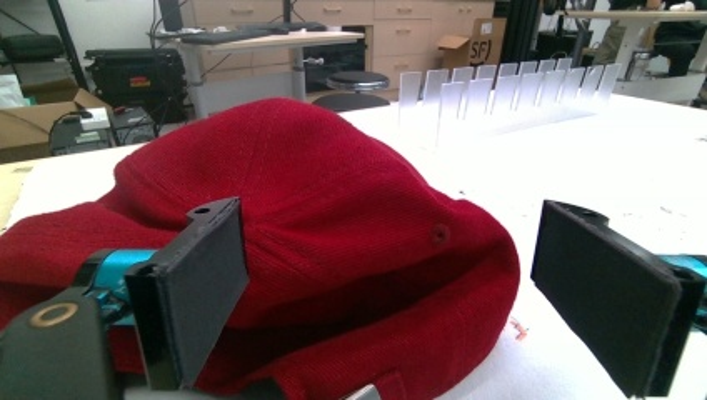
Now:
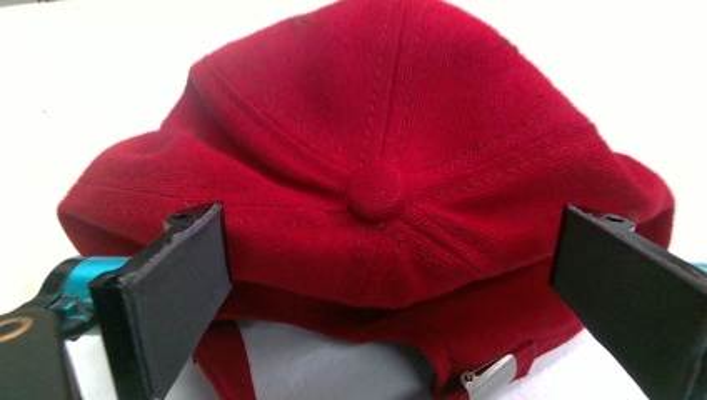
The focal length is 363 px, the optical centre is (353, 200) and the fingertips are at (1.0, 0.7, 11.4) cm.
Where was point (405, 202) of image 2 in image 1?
[247, 225]
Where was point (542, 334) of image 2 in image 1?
[403, 360]
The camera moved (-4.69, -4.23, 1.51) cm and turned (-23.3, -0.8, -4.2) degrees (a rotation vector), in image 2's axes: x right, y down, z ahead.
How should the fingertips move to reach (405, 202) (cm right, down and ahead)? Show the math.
Match in image 1: (247, 225)
Lens distortion: small
With the camera's turn undone = (247, 225) rotated by (23.3, 0.8, 4.2) degrees = (250, 64)
Shift in x = 250 - 405 = -155 px
Pixels from centre = 250 - 353 = -103 px
Depth = (focal length · move right - pixels from centre · move ahead) / shift = (363 · (-4.69) - (-103) · 1.51) / (-155) = (-1702.47 - (-155.53)) / (-155) = -1546.94 / (-155) = 10.0 cm
Right of the camera = (x - centre x) · depth / focal length = (405 - 353) · 10.0 / 363 = 1.4 cm
Down from the camera = (y - centre y) · depth / focal length = (202 - 200) · 10.0 / 363 = 0.1 cm
Offset = (right, down, depth) - fingertips = (1.4, 0.1, 10.0) - (1.0, 0.7, 11.4) = (0.4, -0.6, -1.4) cm
Between the fingers? maybe
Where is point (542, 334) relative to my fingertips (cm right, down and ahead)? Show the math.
Match in image 1: (403, 360)
Lens distortion: small
With the camera's turn undone = (403, 360) rotated by (23.3, 0.8, 4.2) degrees = (398, 206)
Shift in x = 398 - 542 = -144 px
Pixels from centre = 398 - 353 = 45 px
Depth = (focal length · move right - pixels from centre · move ahead) / shift = (363 · (-4.69) - 45 · 1.51) / (-144) = (-1702.47 - 67.95) / (-144) = -1770.42 / (-144) = 12.3 cm
Right of the camera = (x - centre x) · depth / focal length = (542 - 353) · 12.3 / 363 = 6.4 cm
Down from the camera = (y - centre y) · depth / focal length = (334 - 200) · 12.3 / 363 = 4.5 cm
Offset = (right, down, depth) - fingertips = (6.4, 4.5, 12.3) - (1.0, 0.7, 11.4) = (5.4, 3.8, 0.9) cm
Between the fingers? no
